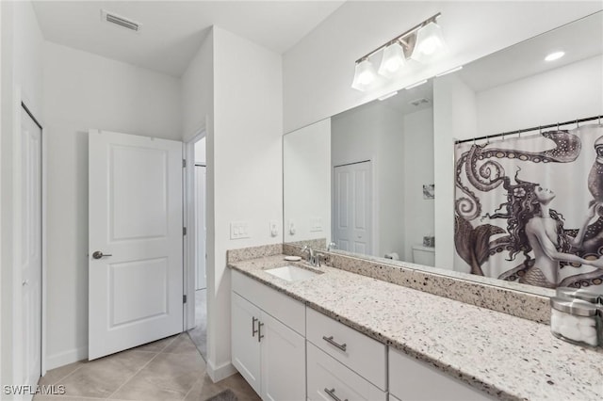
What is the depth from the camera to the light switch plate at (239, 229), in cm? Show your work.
Edges: (229, 230), (249, 230)
Actual size across the view ~ 15.4 cm
Size in the image = 249 - 229 = 20 px
Focal length ~ 260 px
Depth = focal length * actual size / size in the image = 260 * 15.4 / 20 = 200.2 cm
